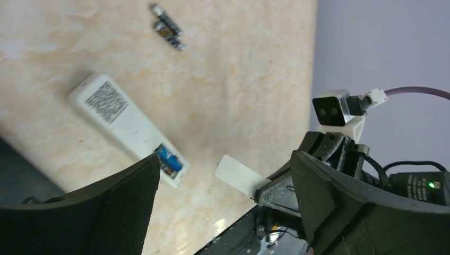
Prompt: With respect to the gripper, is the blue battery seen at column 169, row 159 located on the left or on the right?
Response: left

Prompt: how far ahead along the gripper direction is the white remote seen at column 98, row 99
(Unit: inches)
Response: 2.3 inches

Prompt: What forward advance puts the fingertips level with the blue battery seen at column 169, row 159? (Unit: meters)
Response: 0.059 meters

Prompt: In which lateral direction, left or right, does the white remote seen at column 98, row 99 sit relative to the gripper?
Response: left

